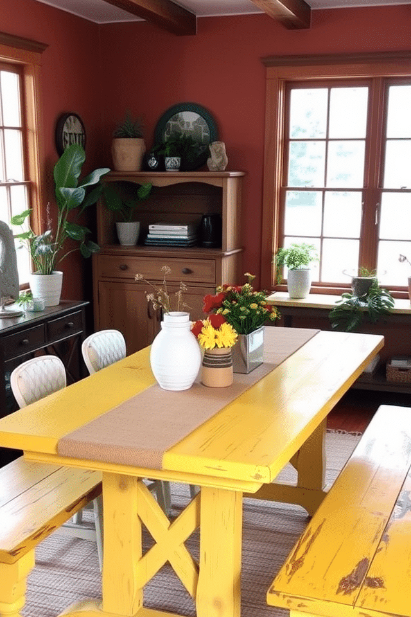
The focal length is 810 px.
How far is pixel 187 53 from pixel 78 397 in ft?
11.9

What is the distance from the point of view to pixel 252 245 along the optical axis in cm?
593

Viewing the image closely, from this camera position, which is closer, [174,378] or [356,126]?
[174,378]

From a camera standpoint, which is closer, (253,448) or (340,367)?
(253,448)

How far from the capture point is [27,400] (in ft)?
10.2

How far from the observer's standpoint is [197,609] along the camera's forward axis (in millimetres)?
2607

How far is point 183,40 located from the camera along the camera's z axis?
583 cm

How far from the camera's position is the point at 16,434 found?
249 cm

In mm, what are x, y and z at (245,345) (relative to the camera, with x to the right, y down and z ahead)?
(157, 146, 3181)

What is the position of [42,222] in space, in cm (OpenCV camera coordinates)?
(-108, -57, 542)

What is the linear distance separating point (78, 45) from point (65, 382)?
3168 millimetres

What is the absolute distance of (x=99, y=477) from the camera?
298cm

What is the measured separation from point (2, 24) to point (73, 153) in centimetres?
85

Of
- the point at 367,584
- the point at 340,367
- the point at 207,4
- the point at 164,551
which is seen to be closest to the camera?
the point at 367,584

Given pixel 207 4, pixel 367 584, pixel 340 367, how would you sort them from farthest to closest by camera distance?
pixel 207 4
pixel 340 367
pixel 367 584

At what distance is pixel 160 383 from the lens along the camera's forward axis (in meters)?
2.94

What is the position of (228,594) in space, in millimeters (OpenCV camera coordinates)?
(73, 913, 2545)

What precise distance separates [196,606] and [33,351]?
89.5 inches

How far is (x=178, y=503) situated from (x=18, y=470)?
3.58ft

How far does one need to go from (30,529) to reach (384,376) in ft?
11.3

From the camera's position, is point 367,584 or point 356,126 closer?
point 367,584

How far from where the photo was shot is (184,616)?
282cm

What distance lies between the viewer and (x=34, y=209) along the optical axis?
5.38 metres
